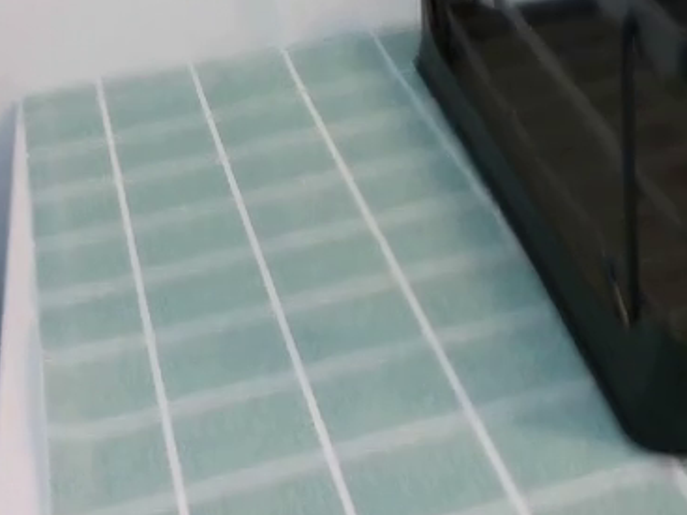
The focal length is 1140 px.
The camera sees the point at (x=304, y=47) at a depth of 65.8 centimetres.
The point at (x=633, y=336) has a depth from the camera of 36.7 centimetres.
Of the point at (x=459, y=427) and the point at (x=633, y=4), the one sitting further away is the point at (x=459, y=427).
